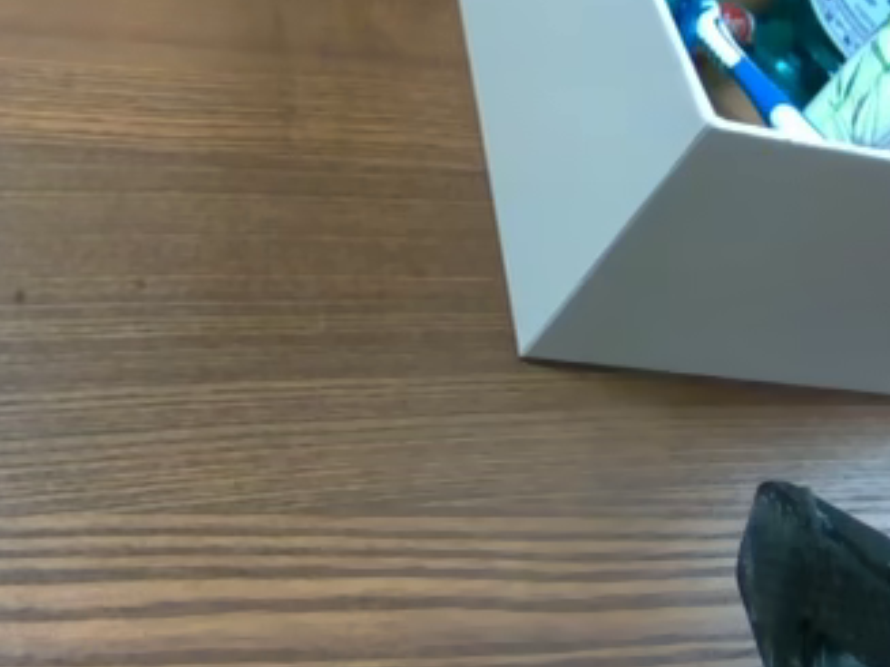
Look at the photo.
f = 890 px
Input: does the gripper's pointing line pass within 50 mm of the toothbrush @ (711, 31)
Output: no
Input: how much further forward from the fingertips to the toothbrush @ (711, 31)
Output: 0.225 m
